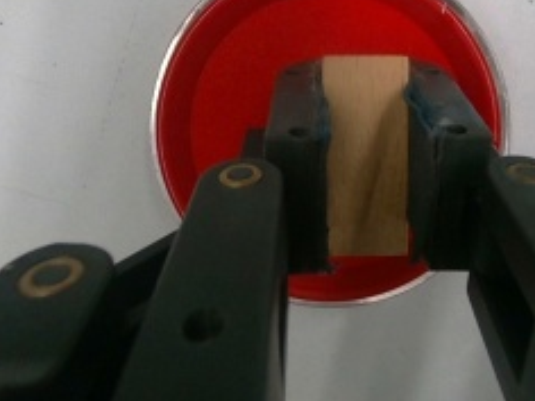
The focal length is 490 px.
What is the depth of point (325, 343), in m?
0.128
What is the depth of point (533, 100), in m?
0.119
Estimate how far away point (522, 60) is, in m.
0.118
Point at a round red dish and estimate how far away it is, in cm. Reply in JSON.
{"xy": [320, 3], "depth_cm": 10.7}
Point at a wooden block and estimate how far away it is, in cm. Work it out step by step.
Pixel: (363, 80)
Edge pixels: (364, 57), (364, 254)
Span in pixels = 254 - 57 = 197 px
Actual span ≈ 3.8 cm
Depth = focal length · actual span / span in pixels = 490 · 3.8 / 197 = 9.5 cm
